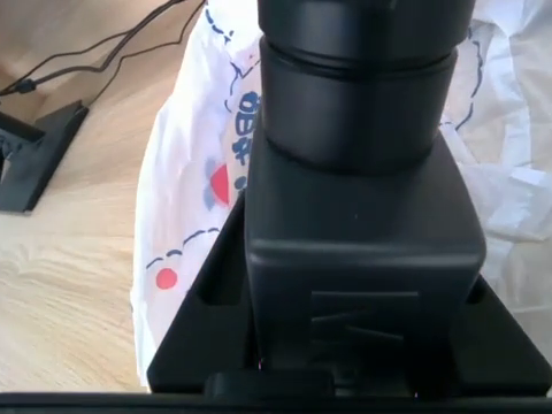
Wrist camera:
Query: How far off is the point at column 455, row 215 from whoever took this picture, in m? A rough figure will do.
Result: Along the camera's viewing axis, the point at column 455, row 215 is 0.06 m out.
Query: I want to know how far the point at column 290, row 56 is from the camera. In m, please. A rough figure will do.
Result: Relative to the camera, the point at column 290, row 56 sits at a depth of 0.06 m.
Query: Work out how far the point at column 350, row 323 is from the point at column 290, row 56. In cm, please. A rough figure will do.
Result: The distance from the point at column 350, row 323 to the point at column 290, row 56 is 5 cm.
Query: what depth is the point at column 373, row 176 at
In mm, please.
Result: The distance between the lens and the point at column 373, row 176 is 67 mm.
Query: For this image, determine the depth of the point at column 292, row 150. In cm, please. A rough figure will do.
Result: The distance between the lens and the point at column 292, row 150 is 7 cm.
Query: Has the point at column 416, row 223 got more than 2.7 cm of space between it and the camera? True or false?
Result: true
